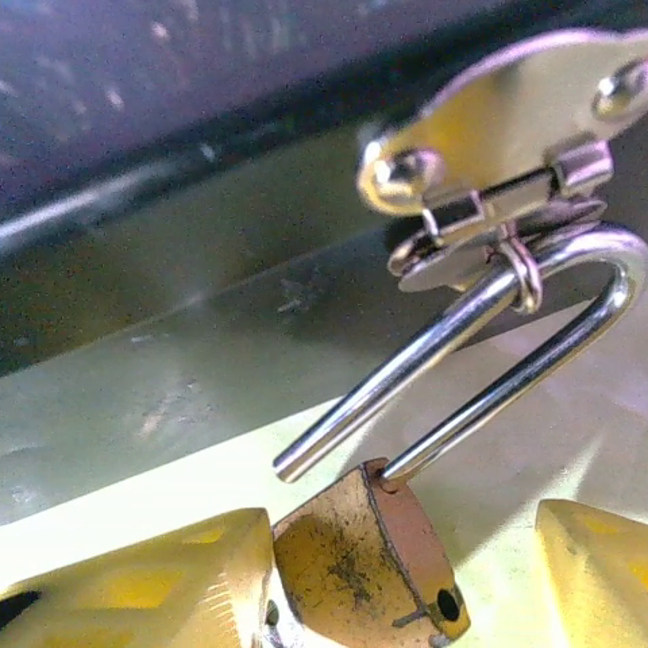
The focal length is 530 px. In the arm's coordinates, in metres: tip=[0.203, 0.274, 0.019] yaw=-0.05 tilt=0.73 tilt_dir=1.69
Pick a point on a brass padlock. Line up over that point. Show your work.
Brass padlock: at (367, 579)
Spot straight below the gripper: (403, 530)
Offset right in the image ≈ -0.005 m
Offset up in the image ≈ -0.007 m
Image right, in the arm's axes = (cos(yaw), sin(yaw)) = (cos(-0.05), sin(-0.05)) = (0.999, -0.050)
Image up, in the arm's axes = (-sin(yaw), cos(yaw)) = (0.050, 0.999)
Move = offset right · image right + offset up · image up = -0.005 · (0.999, -0.050) + (-0.007) · (0.050, 0.999) = (-0.005, -0.007) m
New position = tip + move = (0.203, 0.274) + (-0.005, -0.007) = (0.198, 0.267) m
Length of the move = √((-0.005)² + (-0.007)²) = 0.009 m
Already lined up (within 0.02 m)? 0.009 < 0.02, so yes
